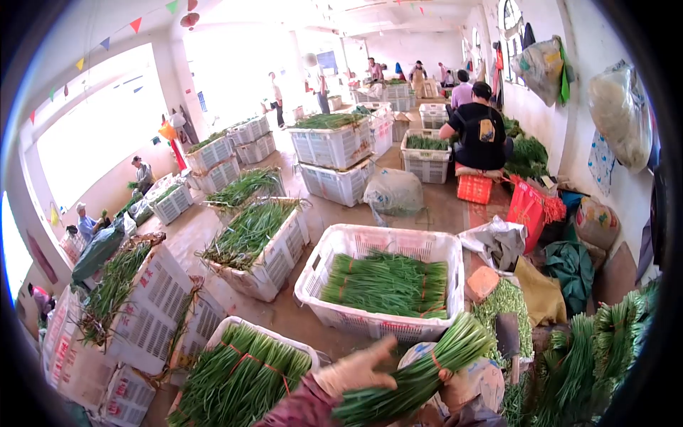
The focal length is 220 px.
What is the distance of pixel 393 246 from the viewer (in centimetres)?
109.9

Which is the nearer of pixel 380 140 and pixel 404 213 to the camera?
pixel 404 213

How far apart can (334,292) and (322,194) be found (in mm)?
1136

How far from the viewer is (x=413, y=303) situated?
874 mm

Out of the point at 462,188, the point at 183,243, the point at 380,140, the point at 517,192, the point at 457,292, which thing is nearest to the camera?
the point at 457,292

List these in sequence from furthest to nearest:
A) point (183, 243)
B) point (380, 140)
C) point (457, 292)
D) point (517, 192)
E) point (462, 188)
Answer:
point (380, 140) > point (183, 243) > point (462, 188) > point (517, 192) > point (457, 292)

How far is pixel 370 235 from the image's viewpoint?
44.11 inches

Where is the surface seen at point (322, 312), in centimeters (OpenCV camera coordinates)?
(-5.8, 41.5, 87.7)

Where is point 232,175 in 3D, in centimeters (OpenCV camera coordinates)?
(-158.4, -61.6, 304.4)

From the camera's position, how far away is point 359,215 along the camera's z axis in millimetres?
1758

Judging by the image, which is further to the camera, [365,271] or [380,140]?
[380,140]

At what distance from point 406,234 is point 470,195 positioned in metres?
1.032

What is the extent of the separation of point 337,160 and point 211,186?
2.205 metres

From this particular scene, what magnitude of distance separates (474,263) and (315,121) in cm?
157.9

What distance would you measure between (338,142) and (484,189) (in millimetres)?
1271

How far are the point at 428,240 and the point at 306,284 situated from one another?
2.065 feet

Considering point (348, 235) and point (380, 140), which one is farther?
point (380, 140)

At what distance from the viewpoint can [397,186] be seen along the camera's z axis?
1607mm

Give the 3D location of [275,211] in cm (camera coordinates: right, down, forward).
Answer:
(-38.7, -2.6, 137.8)

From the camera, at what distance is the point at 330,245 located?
1159 millimetres

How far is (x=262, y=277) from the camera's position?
104.6cm

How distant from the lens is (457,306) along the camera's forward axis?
0.684 m

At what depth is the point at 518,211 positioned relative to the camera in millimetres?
1079
